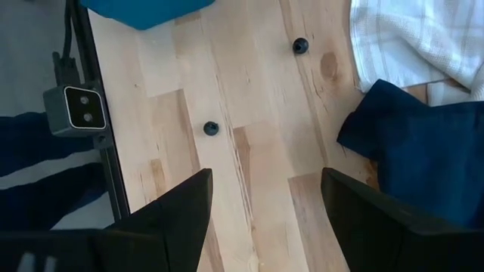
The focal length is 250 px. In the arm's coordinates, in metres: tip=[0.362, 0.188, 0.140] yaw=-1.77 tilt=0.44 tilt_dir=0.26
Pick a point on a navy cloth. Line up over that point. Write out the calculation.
Navy cloth: at (422, 140)
Going straight down, the gripper lands at: (286, 157)
Error right in the image ≈ 0.108 m
Error up in the image ≈ 0.018 m
Image right, in the arm's axes = (cos(yaw), sin(yaw)) = (cos(-1.77), sin(-1.77)) = (-0.198, -0.980)
Image up, in the arm's axes = (-sin(yaw), cos(yaw)) = (0.980, -0.198)
Move = error right × image right + error up × image up = 0.108 × (-0.198, -0.980) + 0.018 × (0.980, -0.198) = (-0.004, -0.109) m
Goal = tip + move = (0.362, 0.188) + (-0.004, -0.109) = (0.358, 0.079) m
Distance to move = √((-0.004)² + (-0.109)²) = 0.109 m
Lined up already (within 0.02 m)? 0.109 ≥ 0.02, so no
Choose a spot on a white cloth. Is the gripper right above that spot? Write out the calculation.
White cloth: at (417, 38)
Going straight down, the gripper lands at: (286, 157)
Error right in the image ≈ 0.121 m
Error up in the image ≈ 0.112 m
Image right, in the arm's axes = (cos(yaw), sin(yaw)) = (cos(-1.77), sin(-1.77)) = (-0.198, -0.980)
Image up, in the arm's axes = (-sin(yaw), cos(yaw)) = (0.980, -0.198)
Move = error right × image right + error up × image up = 0.121 × (-0.198, -0.980) + 0.112 × (0.980, -0.198) = (0.086, -0.141) m
Goal = tip + move = (0.362, 0.188) + (0.086, -0.141) = (0.448, 0.047) m
Distance to move = √(0.086² + (-0.141)²) = 0.165 m
Lined up (within 0.02 m)? 0.165 ≥ 0.02, so no
